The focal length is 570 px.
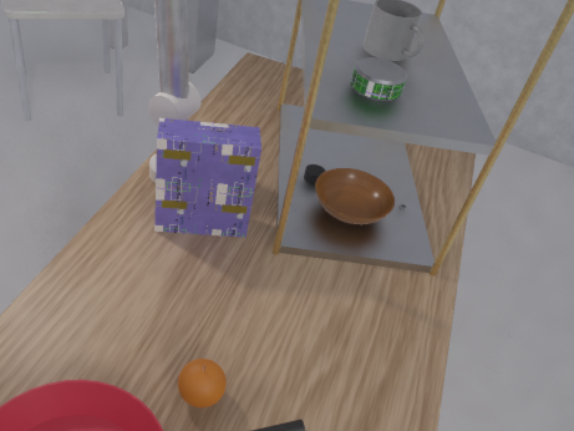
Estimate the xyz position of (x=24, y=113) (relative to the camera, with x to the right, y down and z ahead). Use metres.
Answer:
(-1.085, -0.419, 2.336)

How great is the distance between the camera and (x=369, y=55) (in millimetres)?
1045

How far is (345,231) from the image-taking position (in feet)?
3.53

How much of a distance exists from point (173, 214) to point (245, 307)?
0.21 meters

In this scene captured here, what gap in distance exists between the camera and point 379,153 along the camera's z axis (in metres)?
1.30

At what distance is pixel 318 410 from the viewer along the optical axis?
79.8 cm

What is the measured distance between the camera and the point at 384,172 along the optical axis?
1244 millimetres

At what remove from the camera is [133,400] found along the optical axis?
71.0 centimetres

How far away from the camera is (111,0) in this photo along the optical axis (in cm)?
227.4

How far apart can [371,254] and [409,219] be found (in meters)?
0.14

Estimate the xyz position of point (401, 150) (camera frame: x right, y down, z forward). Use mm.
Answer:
(259, -147, 1325)

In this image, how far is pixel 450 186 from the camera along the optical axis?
1280mm

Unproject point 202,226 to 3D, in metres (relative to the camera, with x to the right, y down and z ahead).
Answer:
(-0.150, 0.019, 1.010)

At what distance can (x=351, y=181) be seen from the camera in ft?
3.81
